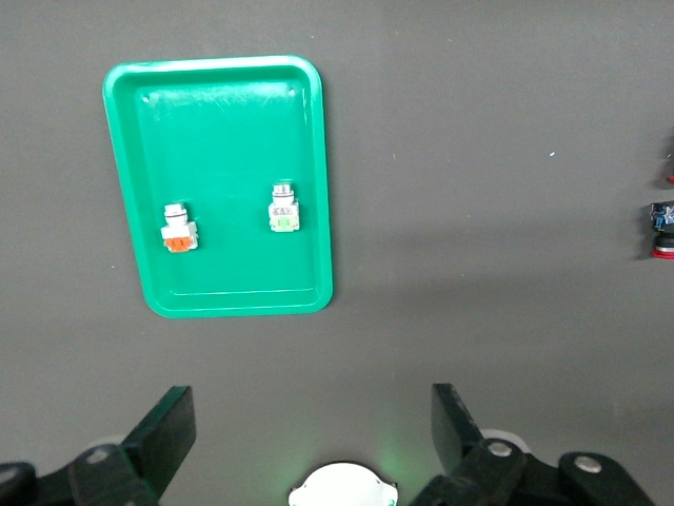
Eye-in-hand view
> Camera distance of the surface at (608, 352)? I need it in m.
about 0.626 m
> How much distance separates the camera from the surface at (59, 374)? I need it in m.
about 0.638 m
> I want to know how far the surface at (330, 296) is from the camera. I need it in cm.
about 56.8 cm
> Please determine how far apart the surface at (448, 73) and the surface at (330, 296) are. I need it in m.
about 0.326 m
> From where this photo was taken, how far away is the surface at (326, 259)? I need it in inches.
about 21.7 in
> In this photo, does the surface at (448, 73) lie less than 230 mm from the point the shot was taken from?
no
